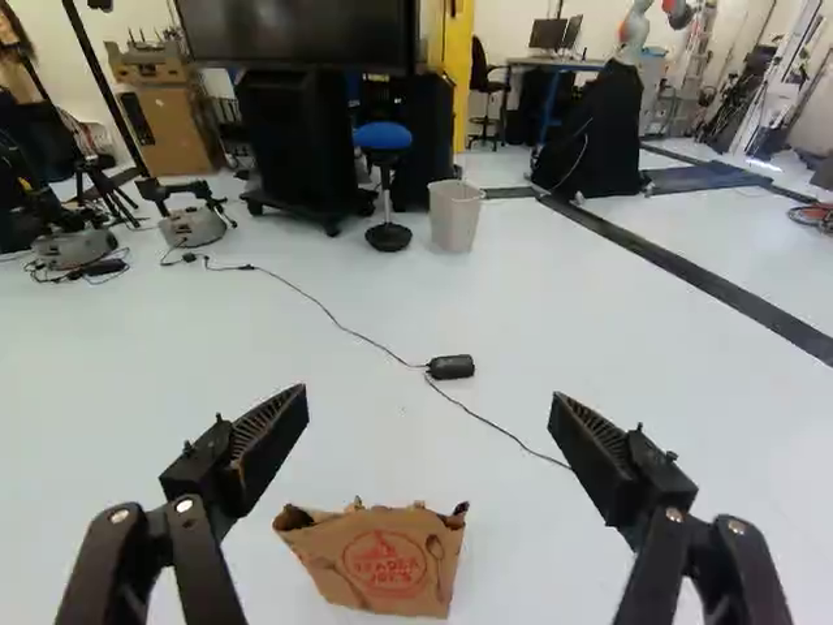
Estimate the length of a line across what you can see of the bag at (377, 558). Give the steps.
True size ≈ 33.2 cm
Edges: (296, 556), (459, 561)
Size in pixels = √((459 − 296)² + (561 − 556)²) = 163 px
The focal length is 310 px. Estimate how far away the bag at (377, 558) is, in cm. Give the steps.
Distance = focal length × true size / size in pixels = 310 × 33.2 / 163 = 63.1 cm
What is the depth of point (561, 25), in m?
3.99
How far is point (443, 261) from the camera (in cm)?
200.9
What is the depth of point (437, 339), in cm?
145.6
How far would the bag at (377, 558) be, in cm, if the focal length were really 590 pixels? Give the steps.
Distance = focal length × true size / size in pixels = 590 × 33.2 / 163 = 120.2 cm
